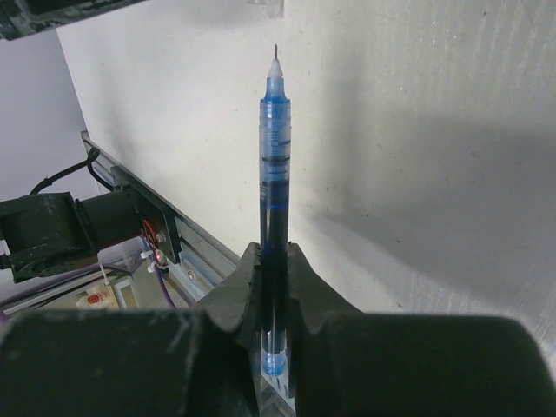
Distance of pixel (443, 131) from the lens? 10 centimeters
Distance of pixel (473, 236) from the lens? 10 centimeters
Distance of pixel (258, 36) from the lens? 15 centimeters
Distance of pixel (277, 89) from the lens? 10 centimeters
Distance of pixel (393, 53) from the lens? 10 centimeters
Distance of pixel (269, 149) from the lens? 10 centimeters
